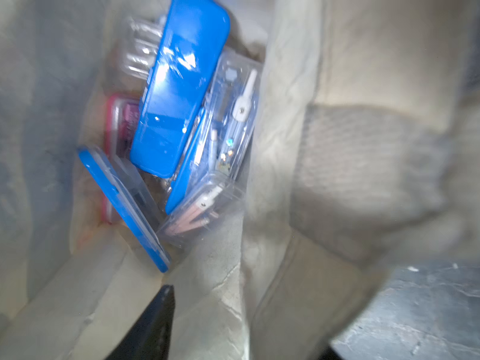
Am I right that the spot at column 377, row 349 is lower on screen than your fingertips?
Yes.
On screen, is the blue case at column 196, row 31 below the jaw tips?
No.
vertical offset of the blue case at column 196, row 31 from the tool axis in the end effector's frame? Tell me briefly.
A correction of 11.1 centimeters up.
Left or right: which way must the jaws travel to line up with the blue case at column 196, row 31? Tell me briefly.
From what I can see, left.
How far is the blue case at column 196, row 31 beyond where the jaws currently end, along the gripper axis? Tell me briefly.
Around 10.0 centimeters to go.
